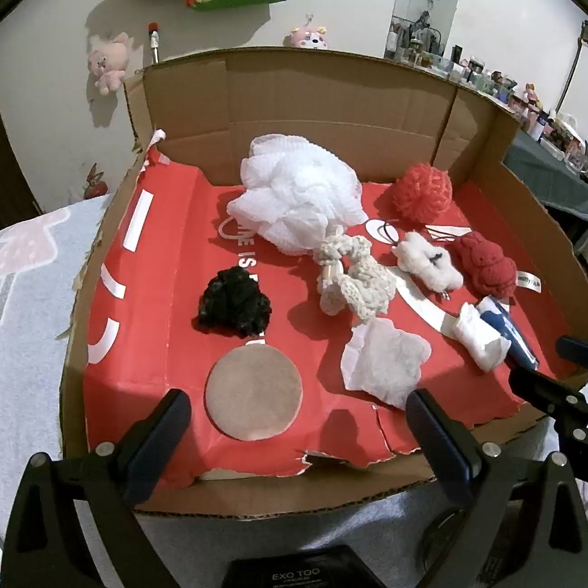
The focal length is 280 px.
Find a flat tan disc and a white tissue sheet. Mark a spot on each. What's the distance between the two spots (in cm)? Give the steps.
Flat tan disc: at (254, 393), depth ≈ 14.2 cm
White tissue sheet: at (384, 362), depth ≈ 14.9 cm
Gap in the image plane ≈ 7.3 cm
Depth gap = 14.9 − 14.2 = 0.7 cm
Straight-line distance = √(gap in the image plane² + depth gap²) = √(7.3² + 0.7²) = 7.3 cm
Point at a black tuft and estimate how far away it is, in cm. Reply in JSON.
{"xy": [233, 302], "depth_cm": 14.6}
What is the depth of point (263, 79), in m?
0.161
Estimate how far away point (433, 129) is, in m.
0.211
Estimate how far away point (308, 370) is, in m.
0.159
